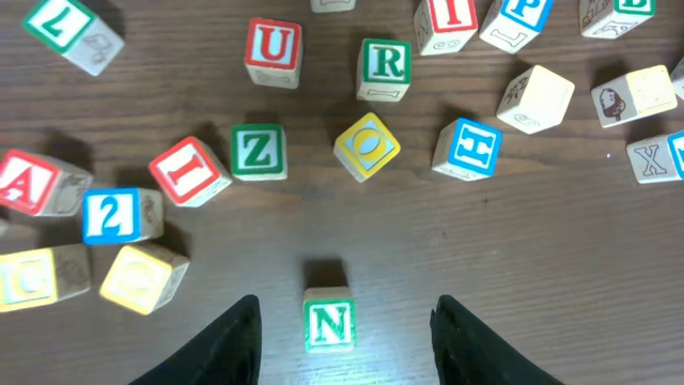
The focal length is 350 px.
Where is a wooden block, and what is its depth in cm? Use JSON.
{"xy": [367, 144], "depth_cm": 20.7}
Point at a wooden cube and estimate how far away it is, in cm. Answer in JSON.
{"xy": [635, 96], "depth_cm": 22.6}
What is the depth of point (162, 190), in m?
0.223
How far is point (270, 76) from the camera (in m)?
0.216
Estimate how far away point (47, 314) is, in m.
0.212
